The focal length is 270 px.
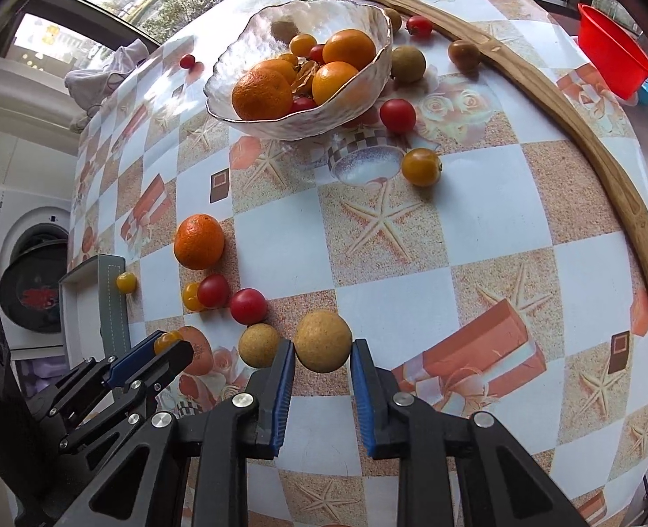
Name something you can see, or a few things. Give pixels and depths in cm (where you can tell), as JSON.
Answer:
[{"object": "tan round fruit", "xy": [323, 340], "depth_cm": 10.9}, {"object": "curved wooden strip", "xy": [593, 155]}, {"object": "red basin", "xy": [614, 63]}]

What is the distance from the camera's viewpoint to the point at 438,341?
13.1 centimetres

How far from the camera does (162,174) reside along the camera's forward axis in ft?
0.743

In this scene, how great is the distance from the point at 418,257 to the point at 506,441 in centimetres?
10.3

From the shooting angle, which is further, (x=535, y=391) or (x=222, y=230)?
(x=222, y=230)

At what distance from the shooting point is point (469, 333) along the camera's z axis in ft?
0.410

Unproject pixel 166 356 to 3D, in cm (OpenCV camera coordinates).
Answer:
(-9.6, 5.5, 13.7)

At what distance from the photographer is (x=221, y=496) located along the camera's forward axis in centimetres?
3.8

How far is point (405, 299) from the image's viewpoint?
0.140 meters

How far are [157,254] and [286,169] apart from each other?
0.145m

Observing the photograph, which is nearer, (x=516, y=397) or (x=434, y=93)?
(x=516, y=397)

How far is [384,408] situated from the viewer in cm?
7.2

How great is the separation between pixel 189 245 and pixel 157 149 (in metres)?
0.167

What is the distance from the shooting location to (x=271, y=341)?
0.147 m

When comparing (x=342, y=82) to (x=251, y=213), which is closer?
(x=342, y=82)

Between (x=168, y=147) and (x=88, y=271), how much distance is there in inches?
7.84

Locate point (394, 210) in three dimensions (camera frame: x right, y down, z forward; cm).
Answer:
(3.9, -3.0, 14.6)

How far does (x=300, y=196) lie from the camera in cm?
16.7
